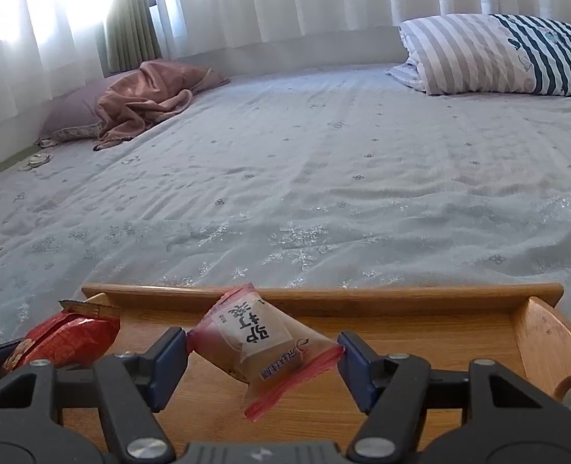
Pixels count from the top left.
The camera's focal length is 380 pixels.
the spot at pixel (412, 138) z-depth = 59.9 centimeters
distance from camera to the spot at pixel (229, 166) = 58.6 centimeters
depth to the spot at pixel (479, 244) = 31.2 centimeters
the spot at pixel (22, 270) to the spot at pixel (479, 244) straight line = 43.6 centimeters
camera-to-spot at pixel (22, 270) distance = 33.0 centimeters
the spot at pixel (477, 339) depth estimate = 22.0 centimeters
